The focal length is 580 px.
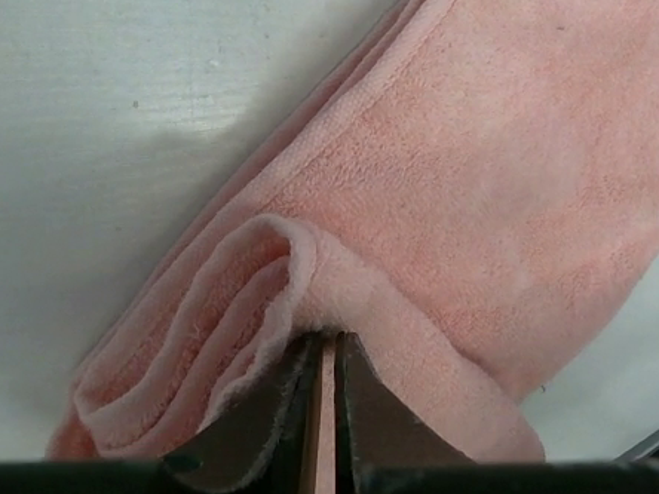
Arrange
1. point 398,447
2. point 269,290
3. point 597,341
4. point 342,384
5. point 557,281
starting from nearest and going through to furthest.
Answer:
point 398,447
point 342,384
point 269,290
point 557,281
point 597,341

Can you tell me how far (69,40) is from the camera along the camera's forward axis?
0.409 feet

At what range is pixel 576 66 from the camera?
19.0cm

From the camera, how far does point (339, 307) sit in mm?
147

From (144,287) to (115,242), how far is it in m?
0.015

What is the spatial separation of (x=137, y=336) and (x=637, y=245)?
0.203 m

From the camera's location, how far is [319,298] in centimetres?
14.1

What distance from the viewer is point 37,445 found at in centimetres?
16.3

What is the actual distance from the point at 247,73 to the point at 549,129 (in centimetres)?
10.7

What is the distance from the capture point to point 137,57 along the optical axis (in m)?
0.133

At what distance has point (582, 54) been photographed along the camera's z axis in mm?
190

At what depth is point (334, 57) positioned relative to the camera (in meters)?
0.160

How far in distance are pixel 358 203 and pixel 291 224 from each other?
0.095 ft

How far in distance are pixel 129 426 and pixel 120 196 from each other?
0.056m

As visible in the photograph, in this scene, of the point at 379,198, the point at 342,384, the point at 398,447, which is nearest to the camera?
the point at 398,447

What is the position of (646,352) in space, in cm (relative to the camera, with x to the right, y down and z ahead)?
(21.5, 7.2, 37.9)

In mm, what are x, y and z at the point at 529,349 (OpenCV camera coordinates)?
(79, 40, 224)

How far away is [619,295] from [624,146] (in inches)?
2.59

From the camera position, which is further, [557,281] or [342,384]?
[557,281]

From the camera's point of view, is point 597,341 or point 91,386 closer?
point 91,386

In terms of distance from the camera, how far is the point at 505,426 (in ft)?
0.718

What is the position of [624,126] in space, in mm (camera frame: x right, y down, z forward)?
(114, -46, 215)

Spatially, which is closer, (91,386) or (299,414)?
(299,414)
